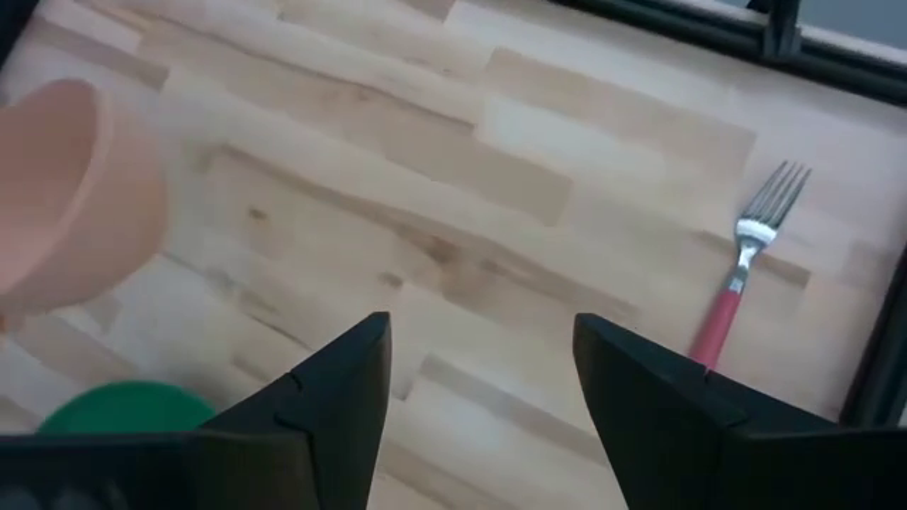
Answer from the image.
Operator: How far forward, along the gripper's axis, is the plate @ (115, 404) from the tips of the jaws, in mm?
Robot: 222 millimeters.
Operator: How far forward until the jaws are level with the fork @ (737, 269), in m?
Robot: 0.223 meters.
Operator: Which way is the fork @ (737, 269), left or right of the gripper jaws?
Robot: Right.
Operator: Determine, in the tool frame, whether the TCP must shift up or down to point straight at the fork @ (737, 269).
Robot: Down.
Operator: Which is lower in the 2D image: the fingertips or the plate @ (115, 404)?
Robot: The plate @ (115, 404).
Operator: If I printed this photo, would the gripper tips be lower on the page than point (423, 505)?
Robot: No.
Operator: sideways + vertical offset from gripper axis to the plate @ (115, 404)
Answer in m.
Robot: Left 0.296 meters and down 0.199 meters.
